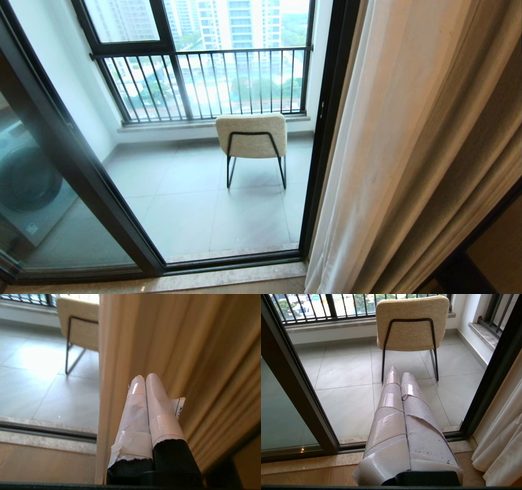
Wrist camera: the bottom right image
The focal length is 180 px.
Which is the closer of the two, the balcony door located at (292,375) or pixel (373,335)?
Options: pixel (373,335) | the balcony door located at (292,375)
the balcony door located at (292,375)
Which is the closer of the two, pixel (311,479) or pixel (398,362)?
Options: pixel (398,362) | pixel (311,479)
pixel (311,479)
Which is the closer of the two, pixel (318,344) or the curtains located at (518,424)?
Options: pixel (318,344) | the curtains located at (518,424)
the curtains located at (518,424)
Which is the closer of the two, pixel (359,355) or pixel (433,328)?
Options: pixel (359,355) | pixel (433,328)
pixel (433,328)
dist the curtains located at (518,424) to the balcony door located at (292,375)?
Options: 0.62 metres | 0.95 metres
0.95 metres
